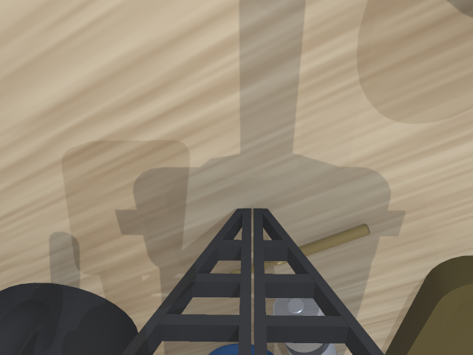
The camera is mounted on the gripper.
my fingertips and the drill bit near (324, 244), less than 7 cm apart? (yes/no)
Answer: Yes.
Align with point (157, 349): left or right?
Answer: Pretty sure it's left.
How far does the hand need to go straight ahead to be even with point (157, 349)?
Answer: Looks like 0.6 cm.
